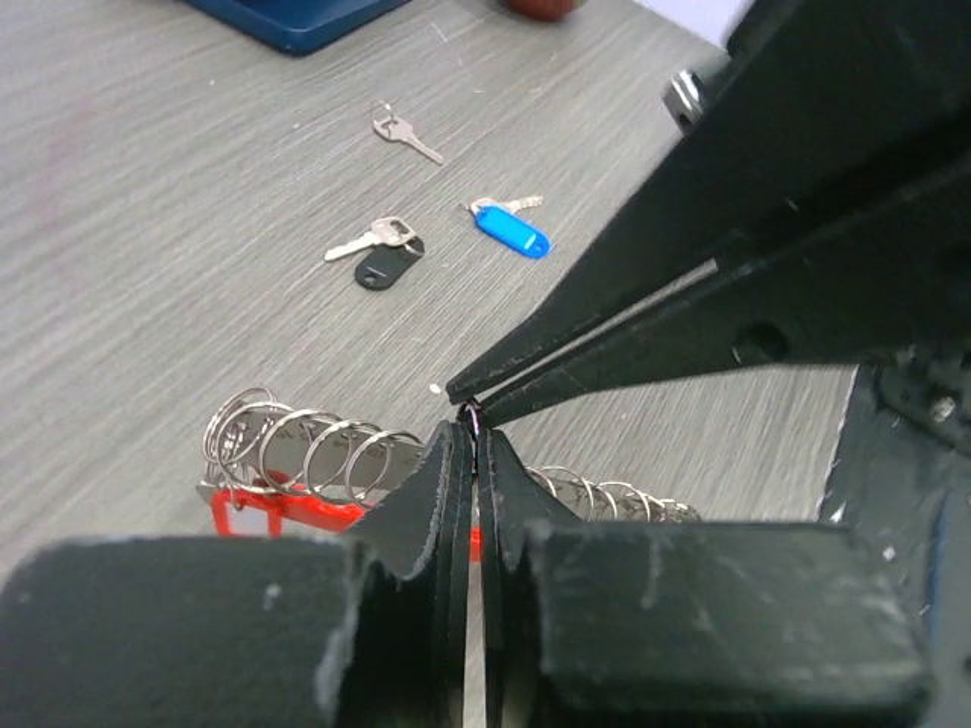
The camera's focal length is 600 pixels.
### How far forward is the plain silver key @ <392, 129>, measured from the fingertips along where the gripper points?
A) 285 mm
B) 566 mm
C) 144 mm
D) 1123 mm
A) 285 mm

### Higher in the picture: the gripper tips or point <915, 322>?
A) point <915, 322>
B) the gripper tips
A) point <915, 322>

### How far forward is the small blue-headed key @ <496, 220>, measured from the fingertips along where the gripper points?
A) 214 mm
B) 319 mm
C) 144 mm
A) 214 mm

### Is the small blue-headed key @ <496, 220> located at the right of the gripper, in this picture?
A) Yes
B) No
A) Yes

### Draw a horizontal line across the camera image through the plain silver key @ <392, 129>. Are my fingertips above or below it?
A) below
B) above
A) below

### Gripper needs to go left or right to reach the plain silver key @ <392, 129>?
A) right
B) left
B) left

